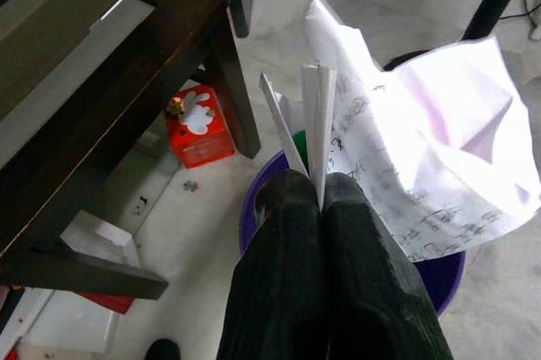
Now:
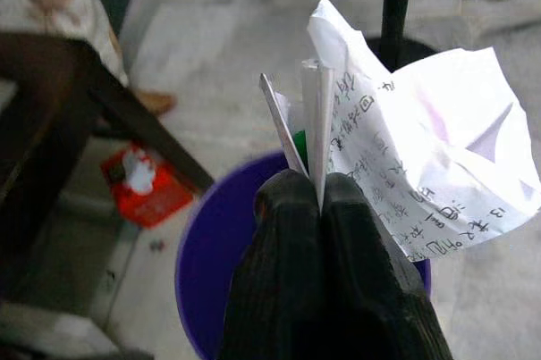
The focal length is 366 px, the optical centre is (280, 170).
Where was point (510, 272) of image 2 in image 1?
[502, 293]
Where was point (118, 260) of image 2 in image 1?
[152, 189]
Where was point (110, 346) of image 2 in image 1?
[136, 263]
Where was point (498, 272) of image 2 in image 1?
[492, 290]
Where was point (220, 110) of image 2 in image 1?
[277, 78]
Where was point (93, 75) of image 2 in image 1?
[219, 20]
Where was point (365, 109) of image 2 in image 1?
moved
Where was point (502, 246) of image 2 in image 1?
[501, 271]
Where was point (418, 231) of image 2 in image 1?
moved
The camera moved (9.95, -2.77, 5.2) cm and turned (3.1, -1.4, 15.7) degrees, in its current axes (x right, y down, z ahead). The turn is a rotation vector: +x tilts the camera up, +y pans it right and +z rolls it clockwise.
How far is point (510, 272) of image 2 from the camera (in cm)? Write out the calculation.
Match in image 1: (502, 293)
Lens distortion: small
Corrected for the turn = (502, 293) rotated by (-3.1, 1.4, -15.7) degrees = (547, 249)
Shift in x = 547 - 510 = 37 px
Pixels from centre = 547 - 280 = 267 px
Depth = (focal length × move right - pixels from centre × move ahead) / shift = (366 × 9.95 - 267 × 5.2) / 37 = (3641.7 - 1388.4) / 37 = 2253.3 / 37 = 60.9 cm
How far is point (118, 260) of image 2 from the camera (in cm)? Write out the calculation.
Match in image 1: (152, 189)
Lens distortion: small
Corrected for the turn = (152, 189) rotated by (-3.1, 1.4, -15.7) degrees = (174, 241)
Shift in x = 174 - 118 = 56 px
Pixels from centre = 174 - 280 = -106 px
Depth = (focal length × move right - pixels from centre × move ahead) / shift = (366 × 9.95 - (-106) × 5.2) / 56 = (3641.7 - (-551.2)) / 56 = 4192.9 / 56 = 74.9 cm
